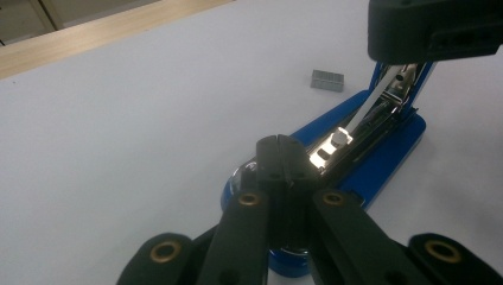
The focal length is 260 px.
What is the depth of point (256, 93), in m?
0.191
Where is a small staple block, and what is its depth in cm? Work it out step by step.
Location: (325, 80)
Edge pixels: (313, 78), (343, 83)
Apparent span = sqrt((343 - 313)^2 + (83 - 78)^2) = 30 px
Physical span: about 2.3 cm
Depth = focal length * physical span / apparent span = 260 * 2.3 / 30 = 19.9 cm
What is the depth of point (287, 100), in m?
0.188
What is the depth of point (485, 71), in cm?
22.1
